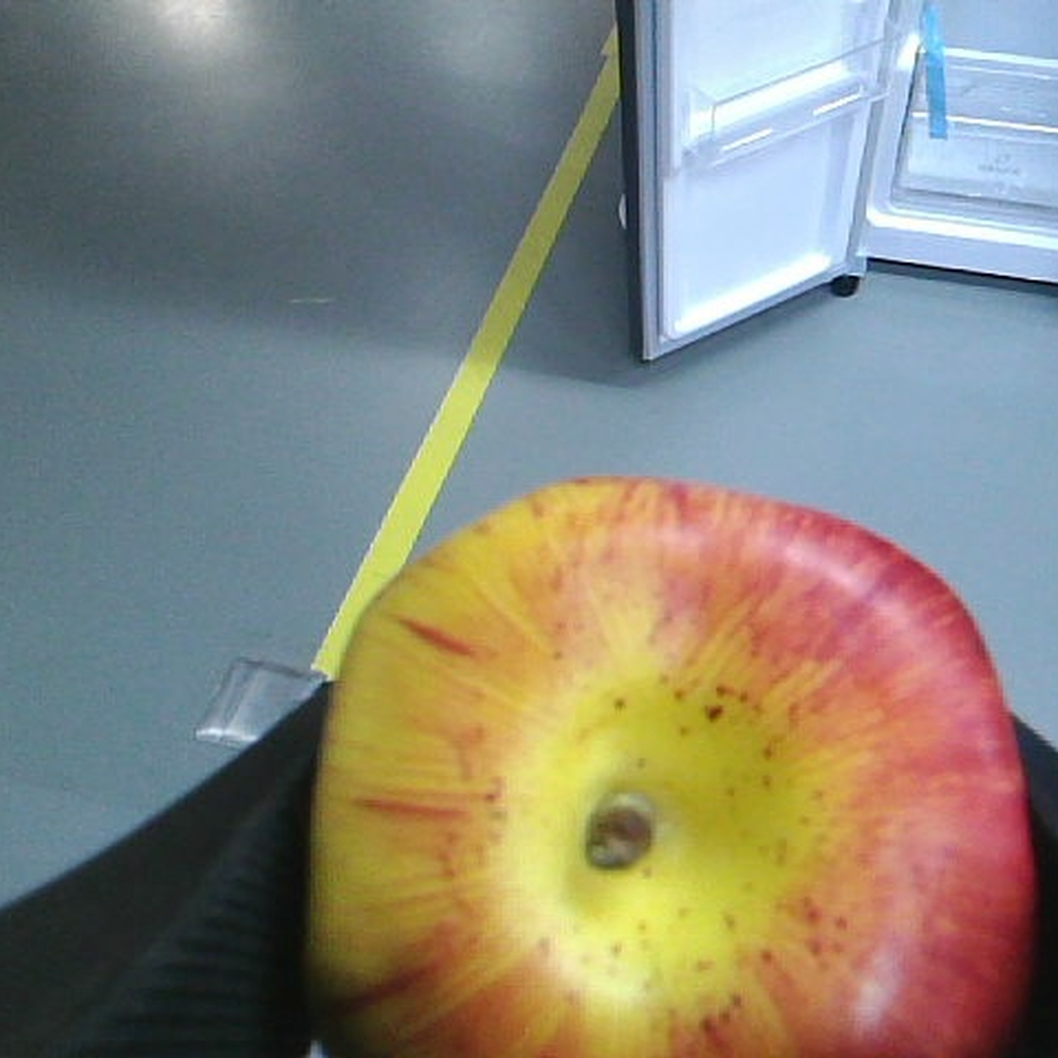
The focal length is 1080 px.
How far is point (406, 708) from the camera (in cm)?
9.3
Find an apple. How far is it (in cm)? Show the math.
Location: (671, 783)
Edge pixels: (320, 768), (1021, 768)
Span in pixels = 1021 − 320 = 701 px
Actual span ≈ 6.0 cm
Depth = focal length × actual span / span in pixels = 1080 × 6.0 / 701 = 9.2 cm
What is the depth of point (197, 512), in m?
1.492
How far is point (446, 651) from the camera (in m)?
0.095
